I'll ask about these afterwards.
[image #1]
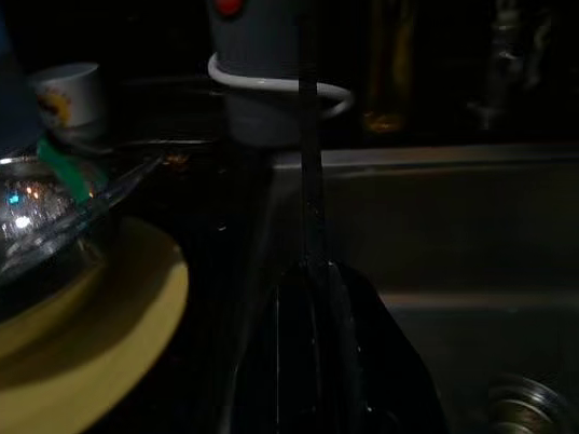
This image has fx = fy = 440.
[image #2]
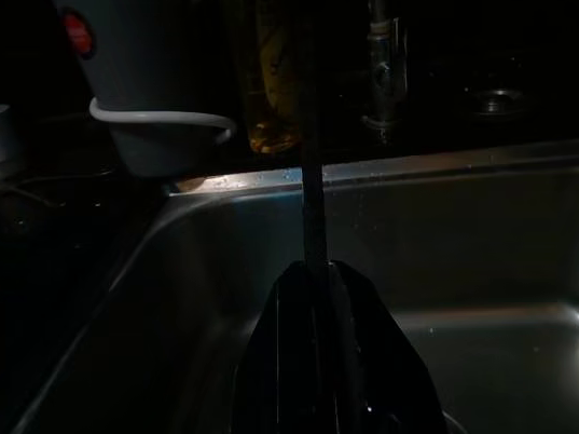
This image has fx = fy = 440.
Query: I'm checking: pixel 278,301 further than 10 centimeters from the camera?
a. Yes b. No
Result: b
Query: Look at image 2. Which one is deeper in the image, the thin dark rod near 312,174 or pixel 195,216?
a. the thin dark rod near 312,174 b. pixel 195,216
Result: b
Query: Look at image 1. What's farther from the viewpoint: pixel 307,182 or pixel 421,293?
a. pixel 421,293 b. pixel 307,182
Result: a
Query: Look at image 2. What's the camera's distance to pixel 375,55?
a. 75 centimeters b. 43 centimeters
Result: b
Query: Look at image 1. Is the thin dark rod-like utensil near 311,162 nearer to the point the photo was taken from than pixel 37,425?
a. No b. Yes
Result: b
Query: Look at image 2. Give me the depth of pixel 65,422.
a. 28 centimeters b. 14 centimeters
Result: a
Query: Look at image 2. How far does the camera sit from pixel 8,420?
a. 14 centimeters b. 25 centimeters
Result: b
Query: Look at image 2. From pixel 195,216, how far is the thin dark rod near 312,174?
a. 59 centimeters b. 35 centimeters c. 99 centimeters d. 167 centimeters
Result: b
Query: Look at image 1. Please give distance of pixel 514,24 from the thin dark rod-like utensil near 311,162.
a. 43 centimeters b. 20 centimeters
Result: a
